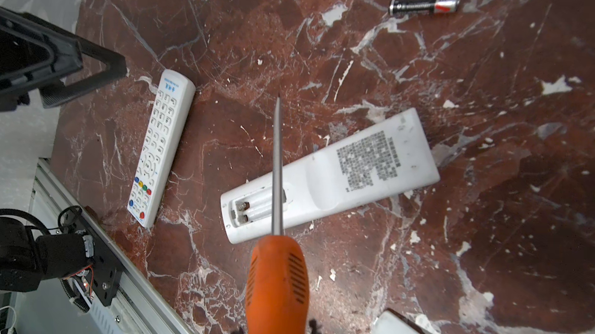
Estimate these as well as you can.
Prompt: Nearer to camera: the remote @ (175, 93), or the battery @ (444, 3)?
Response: the battery

